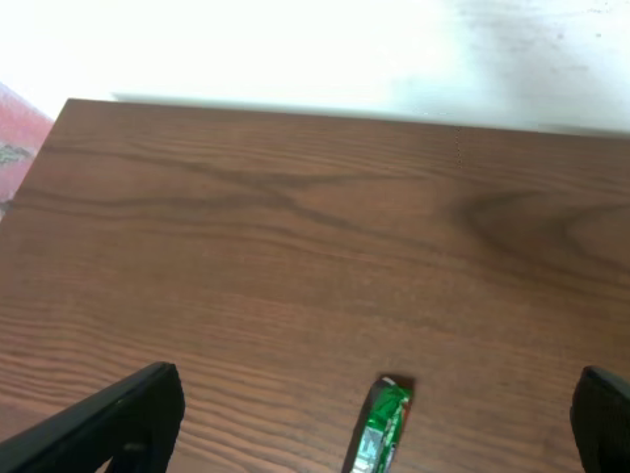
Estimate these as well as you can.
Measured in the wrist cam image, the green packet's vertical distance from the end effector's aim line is 19.7cm down.
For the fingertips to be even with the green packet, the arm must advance 15.5cm.
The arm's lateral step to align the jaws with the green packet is 0.5cm to the right.
